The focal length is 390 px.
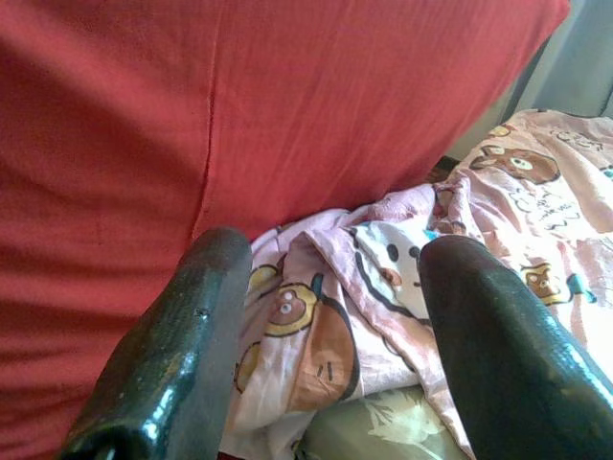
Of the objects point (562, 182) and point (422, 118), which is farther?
point (562, 182)

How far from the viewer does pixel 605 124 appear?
1145 mm

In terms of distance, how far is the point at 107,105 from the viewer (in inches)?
8.27

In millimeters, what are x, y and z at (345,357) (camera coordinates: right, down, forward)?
(42, 135, 409)

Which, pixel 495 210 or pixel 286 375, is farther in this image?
pixel 495 210

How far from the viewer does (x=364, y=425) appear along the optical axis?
420 mm

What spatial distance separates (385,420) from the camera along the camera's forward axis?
416 millimetres

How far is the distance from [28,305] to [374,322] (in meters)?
0.330

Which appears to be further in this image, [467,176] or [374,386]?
[467,176]

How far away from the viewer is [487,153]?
0.970 metres

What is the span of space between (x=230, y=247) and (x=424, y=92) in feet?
1.502

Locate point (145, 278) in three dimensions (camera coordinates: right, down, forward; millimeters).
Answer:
(-150, 45, 359)

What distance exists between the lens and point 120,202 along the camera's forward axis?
268 millimetres

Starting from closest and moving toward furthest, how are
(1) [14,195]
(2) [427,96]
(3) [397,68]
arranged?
(1) [14,195] → (3) [397,68] → (2) [427,96]

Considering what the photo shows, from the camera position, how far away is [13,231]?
0.751ft

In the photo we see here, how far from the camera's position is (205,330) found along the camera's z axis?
6.2 centimetres

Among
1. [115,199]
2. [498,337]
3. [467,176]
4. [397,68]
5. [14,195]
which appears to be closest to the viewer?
[498,337]

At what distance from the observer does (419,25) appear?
36.2 centimetres

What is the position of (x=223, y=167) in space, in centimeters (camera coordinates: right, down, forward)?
(-6.7, -5.2, 31.6)

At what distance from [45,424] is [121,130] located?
319 mm

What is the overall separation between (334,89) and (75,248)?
0.250 meters

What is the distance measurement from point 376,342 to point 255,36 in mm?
329
